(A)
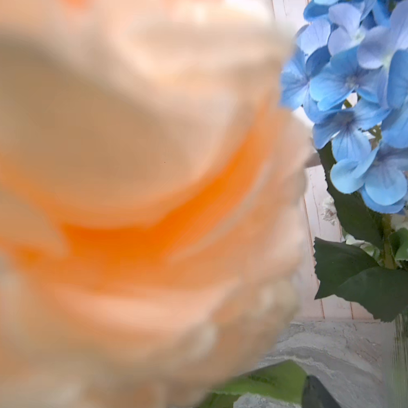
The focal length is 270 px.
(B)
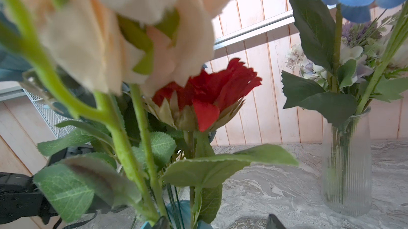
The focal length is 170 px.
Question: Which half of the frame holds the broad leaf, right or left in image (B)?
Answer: right

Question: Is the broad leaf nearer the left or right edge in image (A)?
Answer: right

